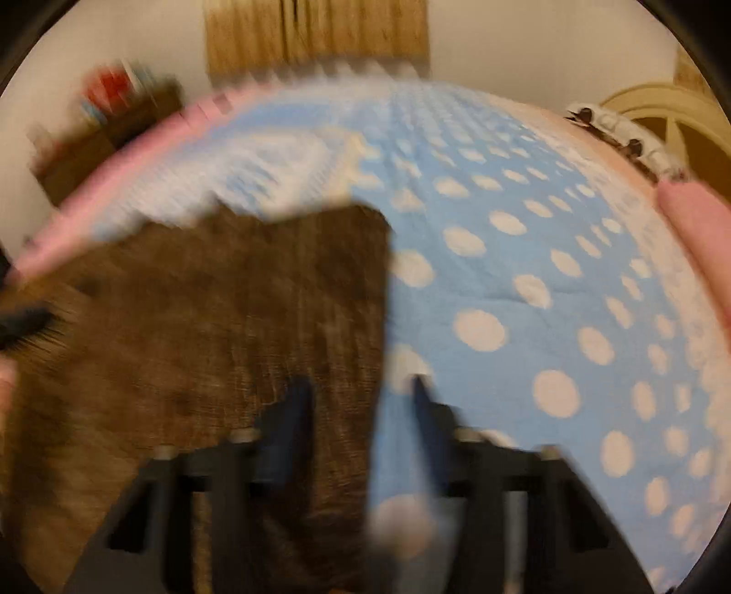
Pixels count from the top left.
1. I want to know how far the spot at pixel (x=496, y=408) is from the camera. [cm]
It's 12.3 centimeters away.
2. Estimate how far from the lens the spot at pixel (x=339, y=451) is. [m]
I'd say 0.104 meters.
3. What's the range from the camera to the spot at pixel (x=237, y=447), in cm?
It's roughly 6.9 centimeters from the lens.
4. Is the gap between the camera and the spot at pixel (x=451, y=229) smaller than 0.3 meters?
yes
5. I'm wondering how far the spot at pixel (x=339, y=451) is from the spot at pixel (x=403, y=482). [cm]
Just about 3.3 centimeters.
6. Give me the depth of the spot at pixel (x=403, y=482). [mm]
106 millimeters.
